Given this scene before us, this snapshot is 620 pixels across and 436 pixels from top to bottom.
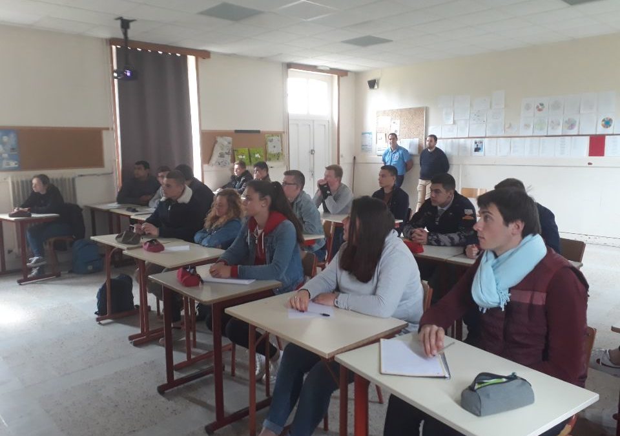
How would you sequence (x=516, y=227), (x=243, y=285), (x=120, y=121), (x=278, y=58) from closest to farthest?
(x=516, y=227) → (x=243, y=285) → (x=120, y=121) → (x=278, y=58)

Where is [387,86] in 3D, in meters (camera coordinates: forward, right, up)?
(9.43, 1.49, 2.54)

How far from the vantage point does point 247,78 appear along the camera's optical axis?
8.16m

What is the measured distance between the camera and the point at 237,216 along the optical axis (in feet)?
12.2

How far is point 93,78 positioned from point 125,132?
786mm

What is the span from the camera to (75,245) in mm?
5777

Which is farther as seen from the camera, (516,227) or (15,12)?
(15,12)

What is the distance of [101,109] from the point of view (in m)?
6.55

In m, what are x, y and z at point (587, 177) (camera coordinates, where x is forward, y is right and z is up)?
(7.09, 4.03, 0.58)

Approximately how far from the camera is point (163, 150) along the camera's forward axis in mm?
7141

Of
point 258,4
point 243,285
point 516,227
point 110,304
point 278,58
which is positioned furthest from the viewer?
point 278,58

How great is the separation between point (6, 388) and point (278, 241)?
1910 millimetres

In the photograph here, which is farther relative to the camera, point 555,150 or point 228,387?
point 555,150

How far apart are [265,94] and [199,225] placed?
496 cm

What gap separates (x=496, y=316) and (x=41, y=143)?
6.04 meters

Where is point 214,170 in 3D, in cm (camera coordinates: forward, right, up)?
(787, -155, 76)

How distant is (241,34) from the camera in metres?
6.44

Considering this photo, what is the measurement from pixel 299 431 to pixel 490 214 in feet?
3.84

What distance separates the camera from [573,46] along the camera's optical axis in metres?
7.04

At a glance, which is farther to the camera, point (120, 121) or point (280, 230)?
point (120, 121)

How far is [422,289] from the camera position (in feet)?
7.54

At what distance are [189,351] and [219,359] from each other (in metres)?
0.86

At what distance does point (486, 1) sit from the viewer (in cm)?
515
